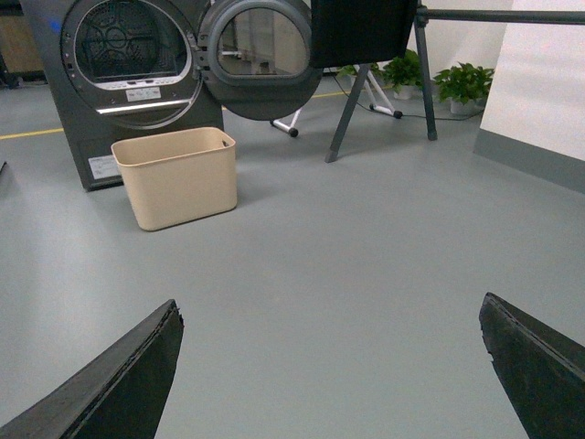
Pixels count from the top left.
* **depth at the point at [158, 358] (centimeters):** 8.5
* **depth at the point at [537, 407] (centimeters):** 8.0
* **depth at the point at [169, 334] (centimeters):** 9.1
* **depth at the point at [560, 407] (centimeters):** 7.4
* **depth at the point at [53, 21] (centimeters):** 112.2
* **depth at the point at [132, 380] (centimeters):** 7.5
